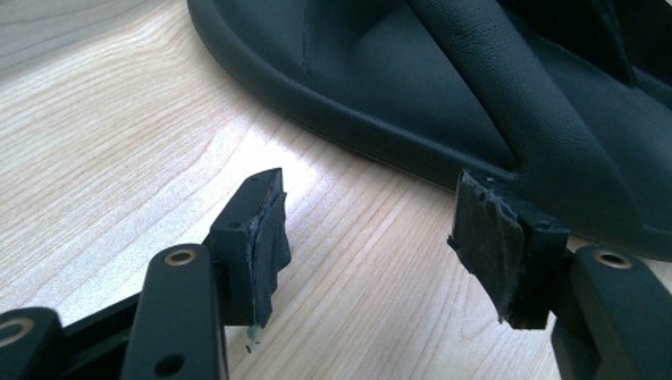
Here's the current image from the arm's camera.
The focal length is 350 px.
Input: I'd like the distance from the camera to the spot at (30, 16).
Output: about 142 mm
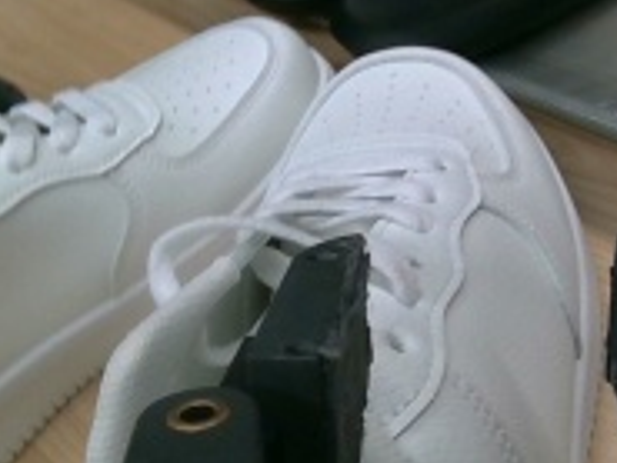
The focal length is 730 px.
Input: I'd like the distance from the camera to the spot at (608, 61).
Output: about 290 mm
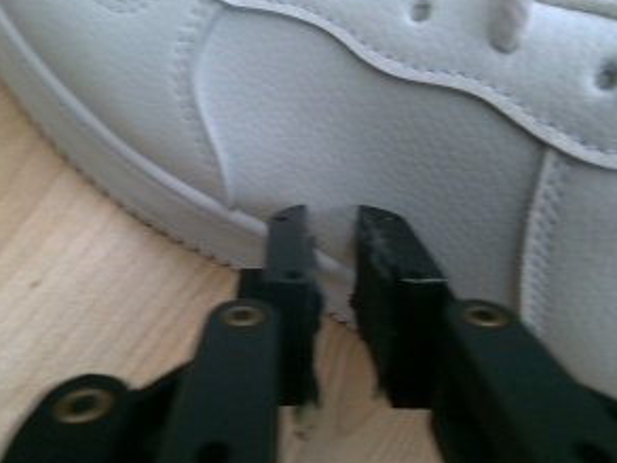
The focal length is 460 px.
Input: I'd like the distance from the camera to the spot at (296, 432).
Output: about 131 mm
